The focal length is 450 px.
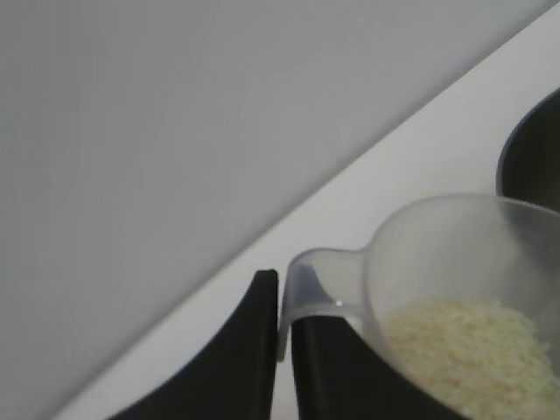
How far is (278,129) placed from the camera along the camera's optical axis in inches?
16.71

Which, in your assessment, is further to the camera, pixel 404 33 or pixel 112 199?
pixel 404 33

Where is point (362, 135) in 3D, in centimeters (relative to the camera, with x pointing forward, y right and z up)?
(47.1, 8.0, 6.6)

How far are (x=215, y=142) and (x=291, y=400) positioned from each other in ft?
0.717

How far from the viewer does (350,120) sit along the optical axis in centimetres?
46.0

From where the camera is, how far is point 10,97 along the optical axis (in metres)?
0.305

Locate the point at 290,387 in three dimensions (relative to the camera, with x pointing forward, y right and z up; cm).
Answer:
(29.4, 0.3, -12.2)

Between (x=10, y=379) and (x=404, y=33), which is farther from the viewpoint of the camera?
(x=404, y=33)

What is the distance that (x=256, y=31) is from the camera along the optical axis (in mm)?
392

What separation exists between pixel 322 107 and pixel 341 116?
25mm

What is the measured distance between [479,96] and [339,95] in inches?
5.36

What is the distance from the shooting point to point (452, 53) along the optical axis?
50.3cm

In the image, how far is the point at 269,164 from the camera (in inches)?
16.82

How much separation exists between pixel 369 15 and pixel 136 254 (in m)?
0.312

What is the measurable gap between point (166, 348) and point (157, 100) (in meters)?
0.205

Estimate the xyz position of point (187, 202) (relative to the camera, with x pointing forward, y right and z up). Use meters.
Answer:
(0.395, -0.086, -0.004)

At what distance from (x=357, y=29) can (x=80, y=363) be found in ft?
1.260

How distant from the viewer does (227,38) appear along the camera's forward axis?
0.381 metres

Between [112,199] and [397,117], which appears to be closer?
[112,199]

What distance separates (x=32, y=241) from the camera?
32.8cm

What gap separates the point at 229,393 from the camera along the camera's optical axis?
0.219 ft
